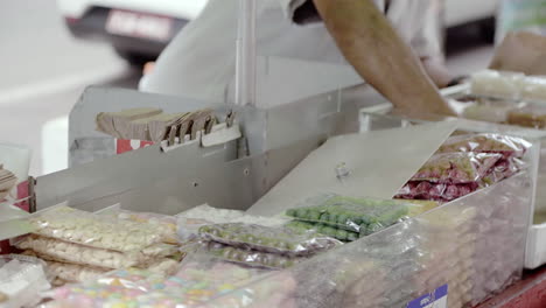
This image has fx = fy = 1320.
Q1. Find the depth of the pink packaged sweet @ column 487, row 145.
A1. 180 cm

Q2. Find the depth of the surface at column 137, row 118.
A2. 175 cm

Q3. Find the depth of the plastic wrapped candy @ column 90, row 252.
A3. 145 cm

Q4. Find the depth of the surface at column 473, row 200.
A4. 166 cm

